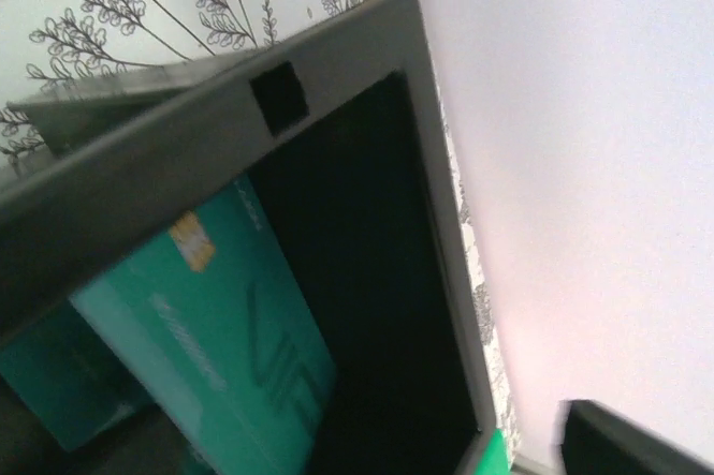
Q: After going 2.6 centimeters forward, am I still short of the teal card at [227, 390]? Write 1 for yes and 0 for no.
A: 0
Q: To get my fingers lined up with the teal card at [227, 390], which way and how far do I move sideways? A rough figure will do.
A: Left 4 centimeters.
